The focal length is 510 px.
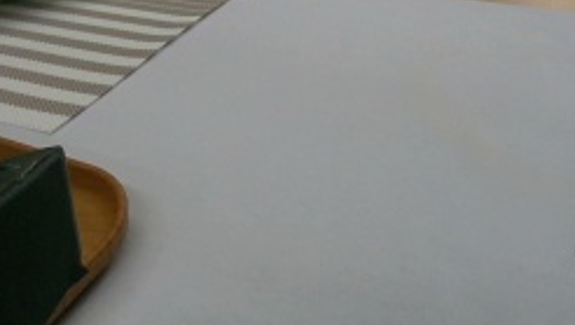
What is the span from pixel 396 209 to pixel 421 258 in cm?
2.7

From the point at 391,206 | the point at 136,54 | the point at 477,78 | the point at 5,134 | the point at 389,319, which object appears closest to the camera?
the point at 389,319

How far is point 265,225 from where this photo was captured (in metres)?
0.195

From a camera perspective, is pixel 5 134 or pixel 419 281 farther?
pixel 5 134

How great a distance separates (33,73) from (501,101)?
0.860 ft

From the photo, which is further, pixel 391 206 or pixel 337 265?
pixel 391 206

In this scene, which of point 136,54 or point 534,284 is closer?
point 534,284

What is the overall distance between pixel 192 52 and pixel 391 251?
194mm

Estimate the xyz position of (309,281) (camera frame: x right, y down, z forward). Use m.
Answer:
(0.008, 0.041, 0.172)

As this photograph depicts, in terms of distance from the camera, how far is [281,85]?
28.2 cm

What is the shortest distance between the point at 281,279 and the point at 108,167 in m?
0.101

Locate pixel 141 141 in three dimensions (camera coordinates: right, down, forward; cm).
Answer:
(-6.9, -1.0, 24.1)

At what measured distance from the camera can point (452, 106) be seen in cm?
26.2

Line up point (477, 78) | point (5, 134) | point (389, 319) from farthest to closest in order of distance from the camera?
1. point (477, 78)
2. point (5, 134)
3. point (389, 319)

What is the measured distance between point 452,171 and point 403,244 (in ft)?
0.169

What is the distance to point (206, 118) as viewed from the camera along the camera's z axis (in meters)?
0.257

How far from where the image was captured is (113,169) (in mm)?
224

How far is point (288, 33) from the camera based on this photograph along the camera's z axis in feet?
1.105

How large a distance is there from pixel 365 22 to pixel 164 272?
0.791 feet

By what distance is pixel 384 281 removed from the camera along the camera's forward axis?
0.171 meters

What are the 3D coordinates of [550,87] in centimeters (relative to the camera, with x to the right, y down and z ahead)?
(14.3, -4.1, 27.5)

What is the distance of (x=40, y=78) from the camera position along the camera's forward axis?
294 millimetres

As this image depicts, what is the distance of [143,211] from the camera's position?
203 mm
